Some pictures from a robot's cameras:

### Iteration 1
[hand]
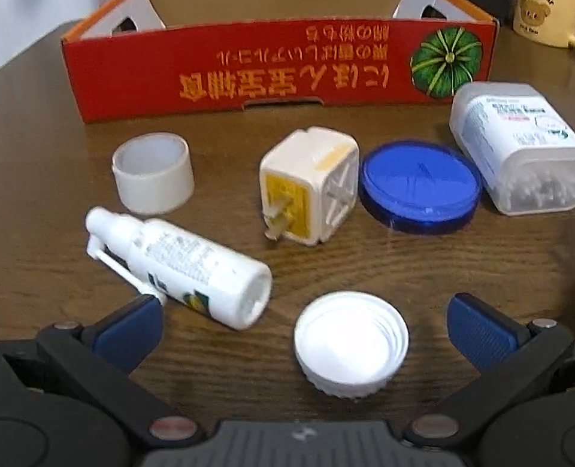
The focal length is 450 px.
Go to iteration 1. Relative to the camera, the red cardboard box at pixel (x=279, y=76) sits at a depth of 30.6 cm.

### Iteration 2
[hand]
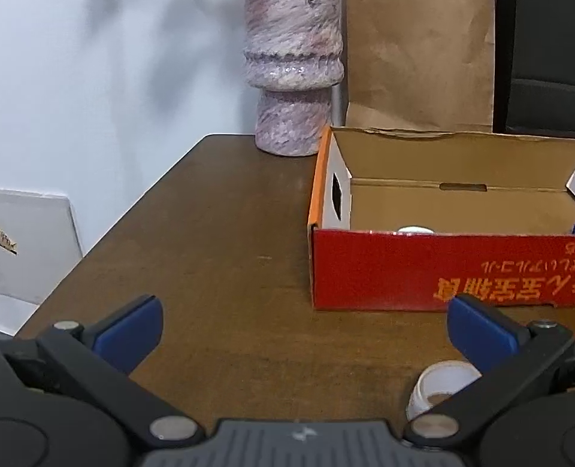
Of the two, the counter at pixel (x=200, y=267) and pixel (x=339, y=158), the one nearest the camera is the counter at pixel (x=200, y=267).
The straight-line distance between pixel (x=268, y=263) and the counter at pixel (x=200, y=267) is 5.8 cm.
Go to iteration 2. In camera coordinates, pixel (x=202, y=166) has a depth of 57.6 cm.
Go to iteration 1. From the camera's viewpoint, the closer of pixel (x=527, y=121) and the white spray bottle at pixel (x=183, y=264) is the white spray bottle at pixel (x=183, y=264).
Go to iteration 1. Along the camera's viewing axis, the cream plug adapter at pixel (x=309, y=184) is 19.1 cm out.
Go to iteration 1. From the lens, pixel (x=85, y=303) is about 19.2 cm away.
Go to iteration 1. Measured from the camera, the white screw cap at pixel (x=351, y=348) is 15.5 cm away.
